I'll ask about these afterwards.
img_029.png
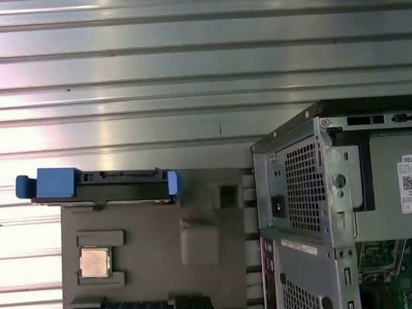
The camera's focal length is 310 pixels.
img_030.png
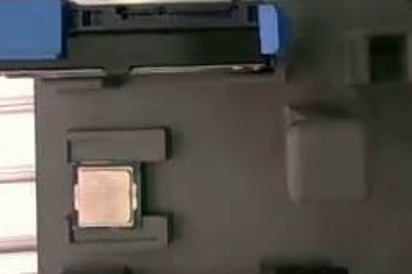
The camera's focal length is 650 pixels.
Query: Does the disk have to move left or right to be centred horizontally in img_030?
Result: Right.
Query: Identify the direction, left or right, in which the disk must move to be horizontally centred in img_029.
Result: Right.
